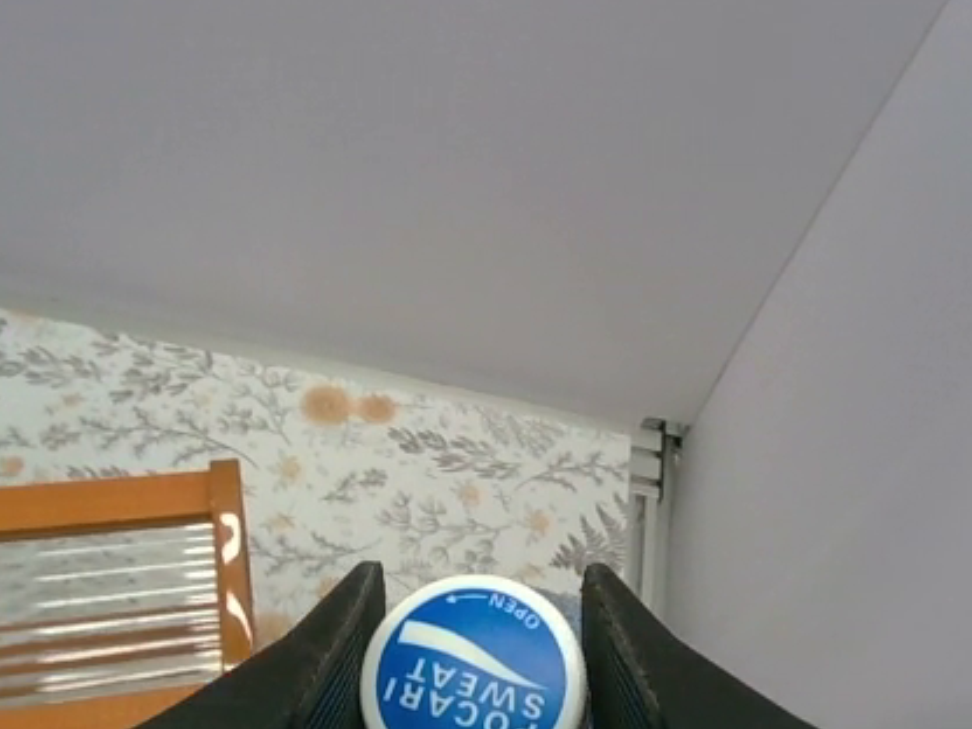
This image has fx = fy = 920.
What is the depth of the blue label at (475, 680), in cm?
11.5
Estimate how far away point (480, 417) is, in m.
0.76
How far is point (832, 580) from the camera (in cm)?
46.9
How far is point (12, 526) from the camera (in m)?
0.33
